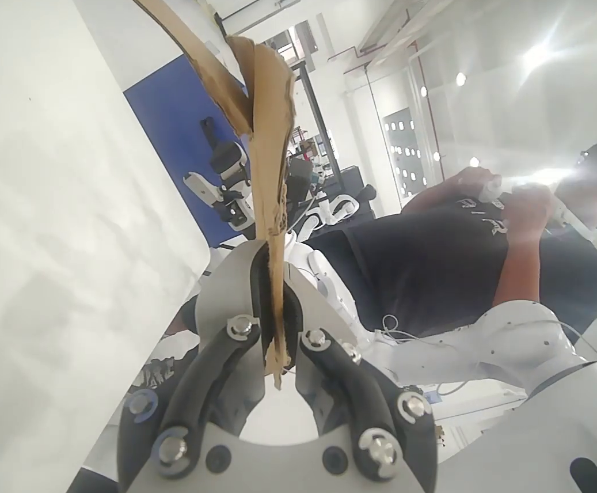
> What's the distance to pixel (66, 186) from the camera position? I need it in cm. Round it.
Maybe 32 cm.
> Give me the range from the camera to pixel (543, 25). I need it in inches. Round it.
155 in or so.
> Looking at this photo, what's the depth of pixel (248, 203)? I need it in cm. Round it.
It's 40 cm away.
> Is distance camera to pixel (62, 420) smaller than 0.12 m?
no
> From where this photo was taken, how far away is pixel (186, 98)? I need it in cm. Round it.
Pixel (186, 98) sits about 60 cm away.
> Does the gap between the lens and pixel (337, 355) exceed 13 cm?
no
